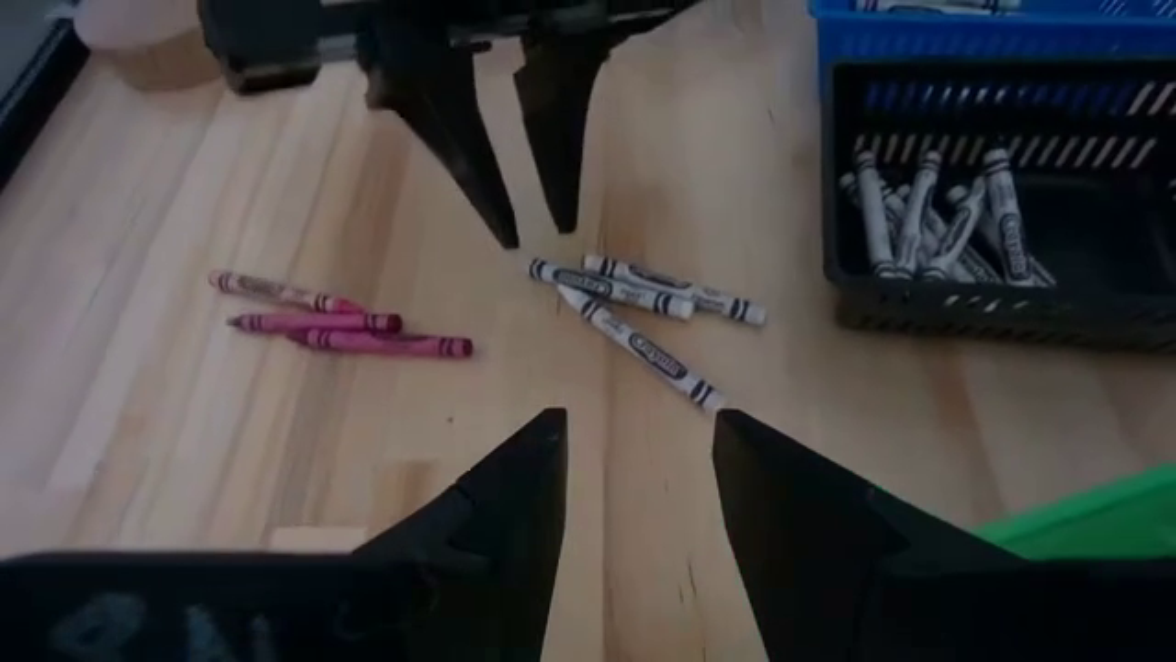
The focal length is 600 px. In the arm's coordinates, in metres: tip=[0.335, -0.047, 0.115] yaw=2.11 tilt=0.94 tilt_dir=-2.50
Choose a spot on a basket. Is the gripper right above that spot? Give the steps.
Basket: at (1079, 116)
Spot straight below the gripper: (668, 576)
Error right in the image ≈ 0.176 m
Error up in the image ≈ 0.160 m
Image right, in the arm's axes = (cos(yaw), sin(yaw)) = (cos(2.11), sin(2.11)) = (-0.513, 0.858)
Image up, in the arm's axes = (-sin(yaw), cos(yaw)) = (-0.858, -0.513)
Move = error right · image right + error up · image up = 0.176 · (-0.513, 0.858) + 0.160 · (-0.858, -0.513) = (-0.228, 0.069) m
New position = tip + move = (0.335, -0.047) + (-0.228, 0.069) = (0.107, 0.022) m
Distance to move = √((-0.228)² + 0.069²) = 0.238 m
Lined up (within 0.02 m)? 0.238 ≥ 0.02, so no
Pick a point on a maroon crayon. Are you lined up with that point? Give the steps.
Maroon crayon: at (340, 341)
Spot straight below the gripper: (668, 576)
Error right in the image ≈ -0.140 m
Error up in the image ≈ 0.101 m
Image right, in the arm's axes = (cos(yaw), sin(yaw)) = (cos(2.11), sin(2.11)) = (-0.513, 0.858)
Image up, in the arm's axes = (-sin(yaw), cos(yaw)) = (-0.858, -0.513)
Move = error right · image right + error up · image up = -0.140 · (-0.513, 0.858) + 0.101 · (-0.858, -0.513) = (-0.015, -0.172) m
New position = tip + move = (0.335, -0.047) + (-0.015, -0.172) = (0.320, -0.219) m
Distance to move = √((-0.015)² + (-0.172)²) = 0.173 m
Lined up (within 0.02 m)? 0.173 ≥ 0.02, so no
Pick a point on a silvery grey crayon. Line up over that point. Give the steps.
Silvery grey crayon: at (712, 302)
Spot straight below the gripper: (668, 576)
Error right in the image ≈ 0.025 m
Error up in the image ≈ 0.106 m
Image right, in the arm's axes = (cos(yaw), sin(yaw)) = (cos(2.11), sin(2.11)) = (-0.513, 0.858)
Image up, in the arm's axes = (-sin(yaw), cos(yaw)) = (-0.858, -0.513)
Move = error right · image right + error up · image up = 0.025 · (-0.513, 0.858) + 0.106 · (-0.858, -0.513) = (-0.104, -0.033) m
New position = tip + move = (0.335, -0.047) + (-0.104, -0.033) = (0.231, -0.080) m
Distance to move = √((-0.104)² + (-0.033)²) = 0.109 m
Lined up already (within 0.02 m)? 0.109 ≥ 0.02, so no
